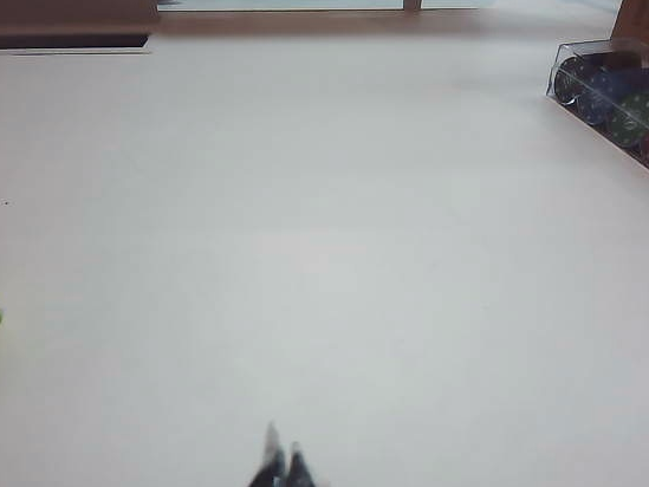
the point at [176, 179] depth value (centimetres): 38.2
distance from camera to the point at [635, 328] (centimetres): 26.9
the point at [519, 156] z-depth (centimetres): 40.6
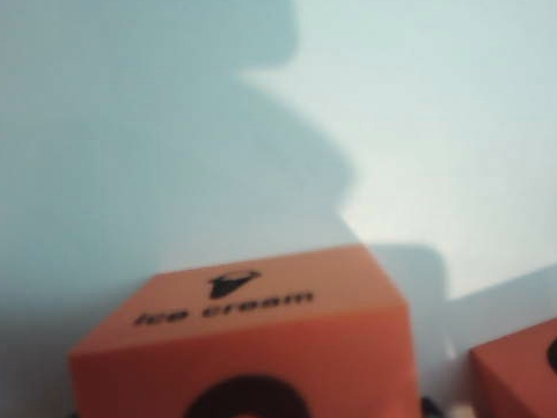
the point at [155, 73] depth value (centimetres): 12.6
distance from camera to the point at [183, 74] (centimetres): 12.6
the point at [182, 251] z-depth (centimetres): 13.0
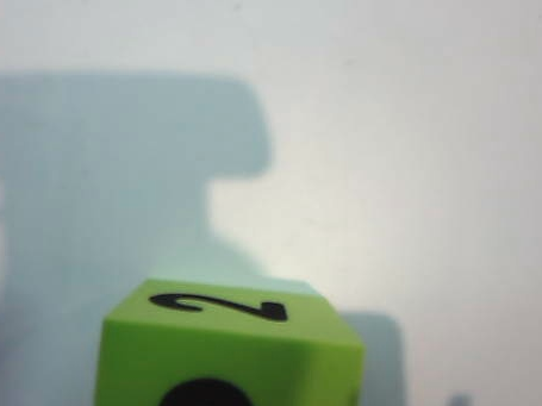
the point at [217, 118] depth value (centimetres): 14.5
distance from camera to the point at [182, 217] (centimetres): 14.5
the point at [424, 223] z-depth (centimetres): 14.8
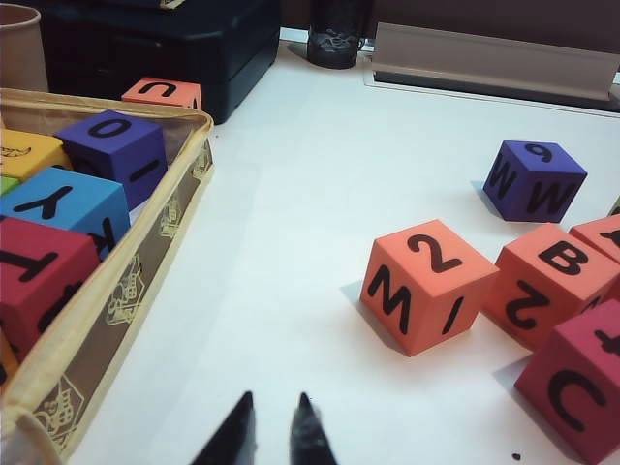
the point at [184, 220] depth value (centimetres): 32.0
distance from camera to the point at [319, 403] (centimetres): 22.5
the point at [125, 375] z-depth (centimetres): 22.6
